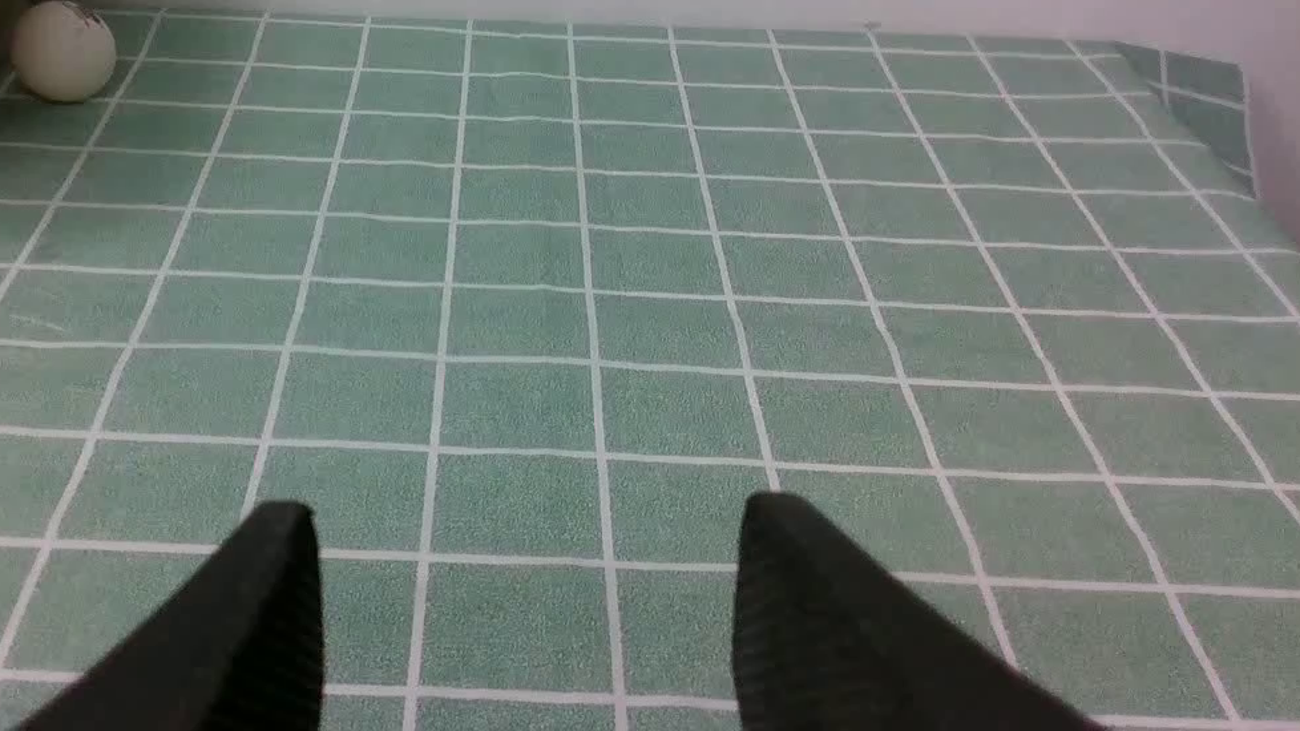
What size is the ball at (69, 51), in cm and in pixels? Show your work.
Physical span ≈ 3.9 cm
Endpoints: (11, 51), (114, 51)
Span in the image = 114 - 11 = 103 px
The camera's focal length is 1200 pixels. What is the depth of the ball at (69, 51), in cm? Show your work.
Depth = focal length × physical span / span in the image = 1200 × 3.9 / 103 = 45.4 cm
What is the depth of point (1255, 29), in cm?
58.4
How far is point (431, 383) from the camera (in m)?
0.363
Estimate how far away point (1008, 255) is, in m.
0.434
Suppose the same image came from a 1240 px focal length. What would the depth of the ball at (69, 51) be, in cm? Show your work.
Depth = focal length × physical span / span in the image = 1240 × 3.9 / 103 = 47.0 cm
